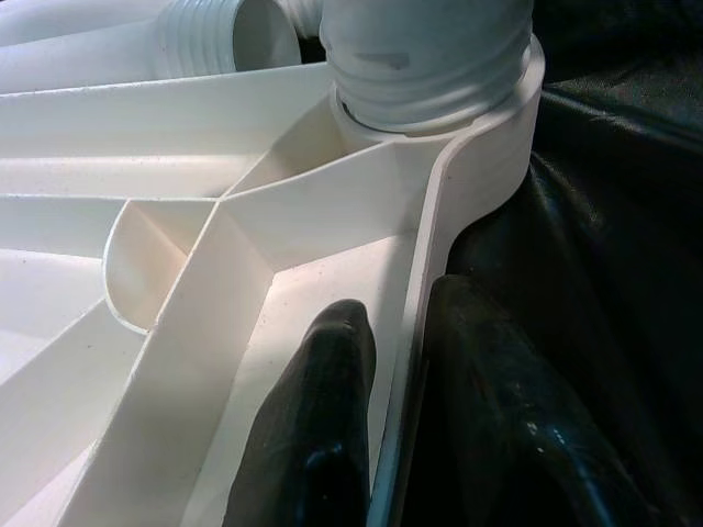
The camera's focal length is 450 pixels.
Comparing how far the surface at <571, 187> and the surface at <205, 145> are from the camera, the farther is the surface at <205, 145>.
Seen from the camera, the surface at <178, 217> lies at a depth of 14 cm.
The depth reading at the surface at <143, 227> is 14 cm.
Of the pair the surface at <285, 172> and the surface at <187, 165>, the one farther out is the surface at <187, 165>.
